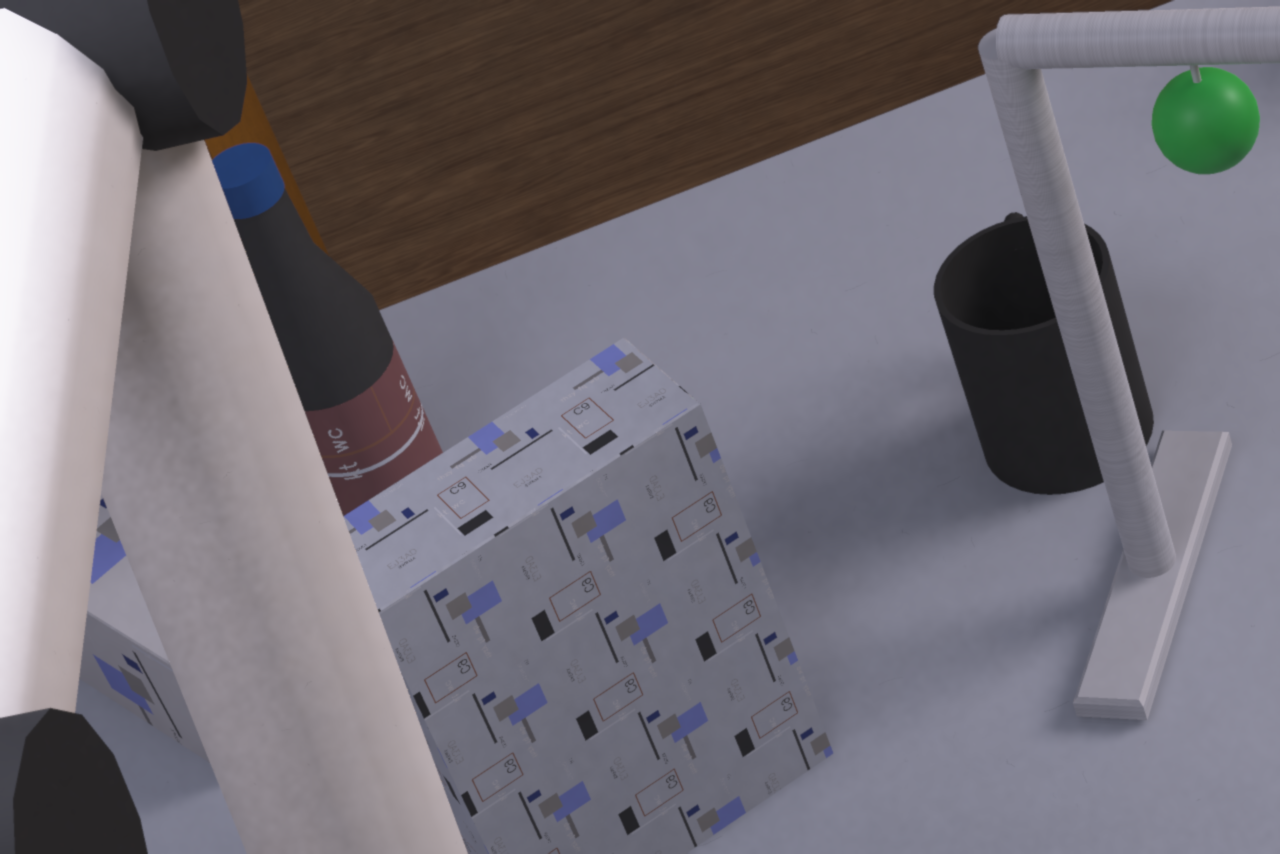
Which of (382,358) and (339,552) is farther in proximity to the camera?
(382,358)

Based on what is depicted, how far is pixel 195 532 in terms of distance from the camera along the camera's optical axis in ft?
3.76

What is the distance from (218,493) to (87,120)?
0.477 feet

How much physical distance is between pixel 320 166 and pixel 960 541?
1972 millimetres

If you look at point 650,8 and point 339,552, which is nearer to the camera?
point 339,552

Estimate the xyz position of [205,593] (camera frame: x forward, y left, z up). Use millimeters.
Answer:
(1157, 136, -52)

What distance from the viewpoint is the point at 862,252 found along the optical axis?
1781 mm

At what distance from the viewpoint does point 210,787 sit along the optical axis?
5.378 ft

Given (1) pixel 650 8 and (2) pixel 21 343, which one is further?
(1) pixel 650 8

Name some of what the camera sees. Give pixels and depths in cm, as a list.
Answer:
- mug [1027, 362]: 156.8 cm

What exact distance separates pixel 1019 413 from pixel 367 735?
0.48m

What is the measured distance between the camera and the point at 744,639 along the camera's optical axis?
148.5cm

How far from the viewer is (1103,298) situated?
1.46m

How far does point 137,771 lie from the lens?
1.66 m

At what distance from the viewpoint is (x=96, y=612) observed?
1.63 m

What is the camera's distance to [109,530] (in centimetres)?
167.2

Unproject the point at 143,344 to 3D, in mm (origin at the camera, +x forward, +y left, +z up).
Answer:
(1116, 150, 25)

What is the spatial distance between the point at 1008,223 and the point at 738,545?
9.36 inches
